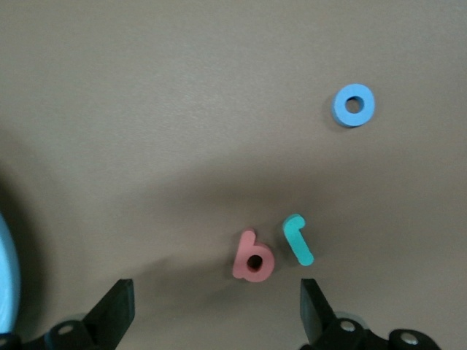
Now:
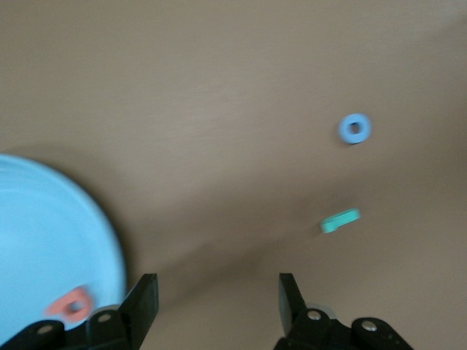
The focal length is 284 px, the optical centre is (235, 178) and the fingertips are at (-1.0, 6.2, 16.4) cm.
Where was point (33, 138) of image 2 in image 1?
out of view
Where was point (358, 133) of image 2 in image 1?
[358, 113]
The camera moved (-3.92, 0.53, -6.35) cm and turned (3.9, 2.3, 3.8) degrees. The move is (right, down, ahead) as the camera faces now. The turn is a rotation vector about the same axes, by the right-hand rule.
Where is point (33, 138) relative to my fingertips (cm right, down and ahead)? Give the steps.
Match in image 1: out of view, so can't triangulate
Depth by eye ≈ 23.0 cm
Right of the camera ≈ -16.6 cm
Down from the camera ≈ -3.2 cm
Offset = (right, down, depth) - fingertips = (-16.6, -3.2, 23.0) - (-1.0, 6.2, 16.4) = (-15.6, -9.4, 6.6) cm
Between the fingers? no
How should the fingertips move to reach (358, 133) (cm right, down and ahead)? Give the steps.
Match in image 1: (358, 113)
Lens distortion: small
With the camera's turn undone = (358, 113) rotated by (-3.9, -2.3, -3.8) degrees = (339, 127)
Shift in x = 339 - 358 = -19 px
Pixels from centre = 339 - 235 = 104 px
Depth = (focal length · move right - pixels from centre · move ahead) / shift = (284 · (-3.92) - 104 · (-6.35)) / (-19) = (-1113.28 - (-660.4)) / (-19) = -452.88 / (-19) = 23.8 cm
Right of the camera = (x - centre x) · depth / focal length = (358 - 235) · 23.8 / 284 = 10.3 cm
Down from the camera = (y - centre y) · depth / focal length = (133 - 178) · 23.8 / 284 = -3.8 cm
Offset = (right, down, depth) - fingertips = (10.3, -3.8, 23.8) - (-1.0, 6.2, 16.4) = (11.3, -10.0, 7.4) cm
Between the fingers? no
